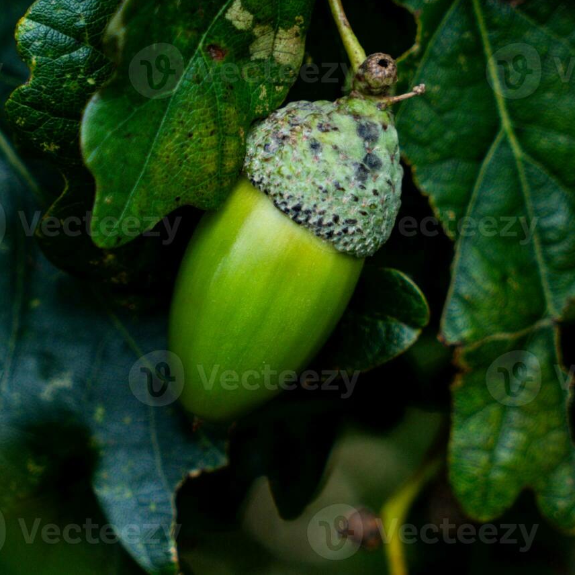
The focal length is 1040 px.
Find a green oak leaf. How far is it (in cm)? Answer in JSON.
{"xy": [516, 205], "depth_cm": 9.6}
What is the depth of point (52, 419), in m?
0.097
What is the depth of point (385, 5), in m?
0.094
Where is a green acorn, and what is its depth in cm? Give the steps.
Pixel: (285, 246)
Endpoints: (197, 415), (390, 57)
Size in pixels = sqrt((390 - 197)^2 + (415 - 57)^2) = 407 px
Actual size: about 3.2 cm
Depth = focal length * actual size / size in pixels = 1040 * 3.2 / 407 = 8.2 cm
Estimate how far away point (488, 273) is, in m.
0.094
